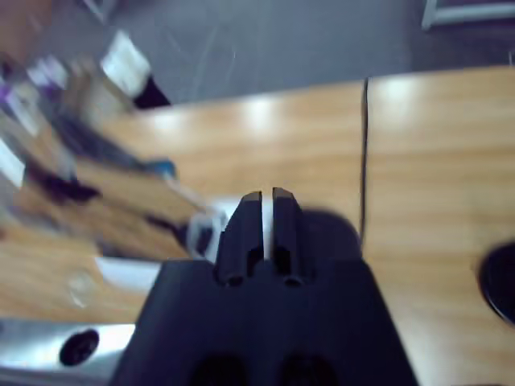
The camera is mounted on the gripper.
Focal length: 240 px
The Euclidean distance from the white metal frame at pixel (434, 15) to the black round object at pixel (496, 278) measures one hundred sixty-four centimetres.
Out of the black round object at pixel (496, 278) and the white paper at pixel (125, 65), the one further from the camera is the white paper.
